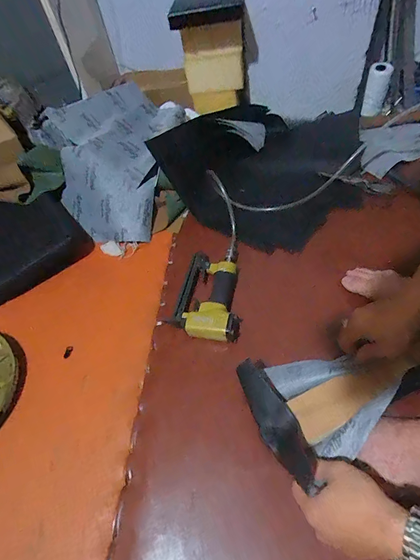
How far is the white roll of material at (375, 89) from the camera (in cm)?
93.9
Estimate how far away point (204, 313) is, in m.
0.613
